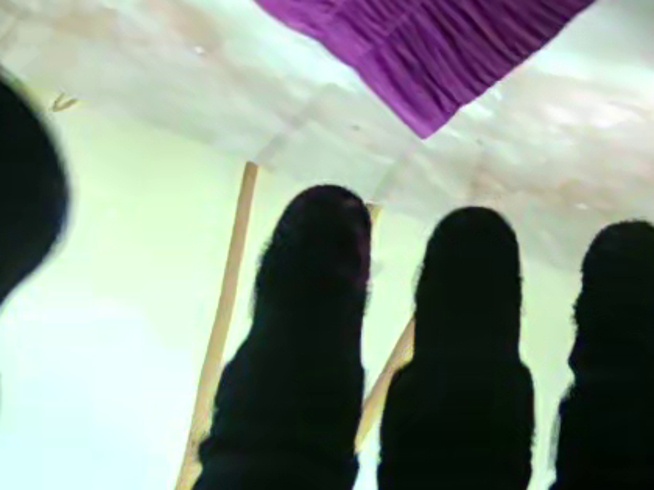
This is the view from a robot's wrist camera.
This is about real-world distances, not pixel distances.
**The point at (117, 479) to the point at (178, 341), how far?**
Straight line: 0.101 m.

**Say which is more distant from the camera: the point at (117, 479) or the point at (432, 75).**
The point at (117, 479) lies farther out.

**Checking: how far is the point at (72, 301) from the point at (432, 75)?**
0.482 m or so.

